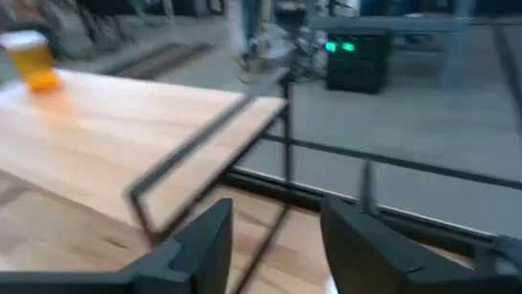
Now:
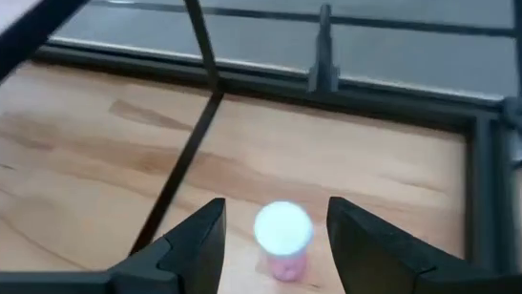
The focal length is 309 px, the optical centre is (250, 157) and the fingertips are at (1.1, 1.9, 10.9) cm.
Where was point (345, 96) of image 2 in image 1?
[381, 218]
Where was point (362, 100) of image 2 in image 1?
[392, 222]
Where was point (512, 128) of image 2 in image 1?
[501, 254]
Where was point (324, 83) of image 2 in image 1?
[367, 208]
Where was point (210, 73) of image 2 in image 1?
[288, 191]
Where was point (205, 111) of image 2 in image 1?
[279, 216]
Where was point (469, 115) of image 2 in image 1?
[469, 242]
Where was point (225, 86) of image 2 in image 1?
[295, 200]
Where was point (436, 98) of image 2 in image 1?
[446, 228]
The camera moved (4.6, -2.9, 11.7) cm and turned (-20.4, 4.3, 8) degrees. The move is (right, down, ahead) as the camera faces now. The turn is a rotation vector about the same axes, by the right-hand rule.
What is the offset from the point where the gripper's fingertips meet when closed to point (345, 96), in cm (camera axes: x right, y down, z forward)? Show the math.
In image 1: (381, 218)
Lens distortion: small
With the camera's turn undone = (381, 218) rotated by (20.4, -4.3, -8) degrees = (354, 90)
Shift in x = 354 - 345 = 9 px, too small to triangulate
Depth: about 24.5 cm
Right of the camera = (x - centre x) * depth / focal length = (345 - 250) * 24.5 / 309 = 7.5 cm
Down from the camera = (y - centre y) * depth / focal length = (96 - 157) * 24.5 / 309 = -4.8 cm
Offset = (right, down, depth) - fingertips = (7.5, -4.8, 24.5) - (1.1, 1.9, 10.9) = (6.4, -6.7, 13.6) cm
If I closed now, would that point be between the fingertips? no
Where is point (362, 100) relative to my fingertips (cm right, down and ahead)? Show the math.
In image 1: (392, 222)
Lens distortion: small
With the camera's turn undone = (392, 222) rotated by (20.4, -4.3, -8) degrees = (364, 92)
Shift in y = 92 - 100 = -8 px, too small to triangulate
Depth: about 24.2 cm
Right of the camera = (x - centre x) * depth / focal length = (362 - 250) * 24.2 / 309 = 8.8 cm
Down from the camera = (y - centre y) * depth / focal length = (100 - 157) * 24.2 / 309 = -4.5 cm
Offset = (right, down, depth) - fingertips = (8.8, -4.5, 24.2) - (1.1, 1.9, 10.9) = (7.7, -6.4, 13.3) cm
If I closed now, would that point be between the fingertips? no
